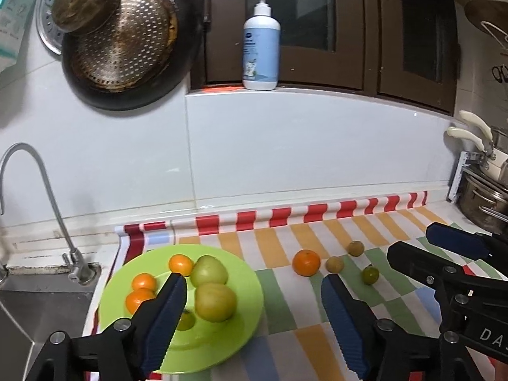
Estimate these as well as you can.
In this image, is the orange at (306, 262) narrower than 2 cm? No.
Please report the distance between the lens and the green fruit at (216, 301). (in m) 0.257 m.
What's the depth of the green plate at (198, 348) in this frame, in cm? 23.4 cm.
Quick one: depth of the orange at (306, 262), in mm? 339 mm.
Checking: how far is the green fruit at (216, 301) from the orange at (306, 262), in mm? 146 mm.
